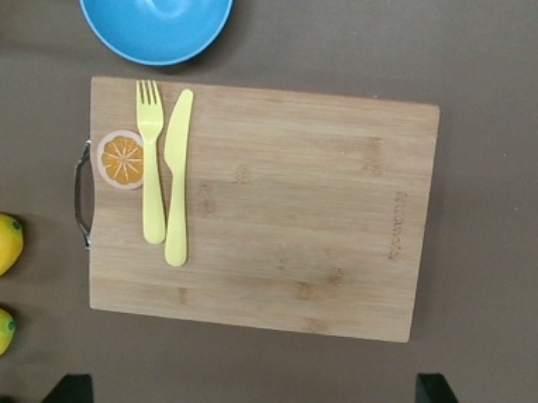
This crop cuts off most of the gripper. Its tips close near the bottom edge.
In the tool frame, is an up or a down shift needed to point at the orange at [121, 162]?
up
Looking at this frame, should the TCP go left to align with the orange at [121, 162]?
yes
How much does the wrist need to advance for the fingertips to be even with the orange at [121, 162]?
14.4 inches
